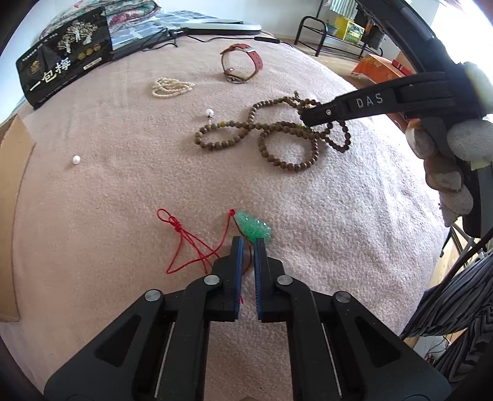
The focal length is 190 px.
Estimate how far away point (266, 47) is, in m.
0.339
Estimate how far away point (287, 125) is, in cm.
19.0
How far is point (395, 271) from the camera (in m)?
0.129
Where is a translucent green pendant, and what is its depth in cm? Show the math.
Pixel: (254, 229)
Edges: (236, 221), (270, 238)
Span in the image = √((270 - 236)² + (238 - 221)²) = 38 px
True span ≈ 2.7 cm
Distance = focal length · true span / span in the image = 190 · 2.7 / 38 = 13.5 cm
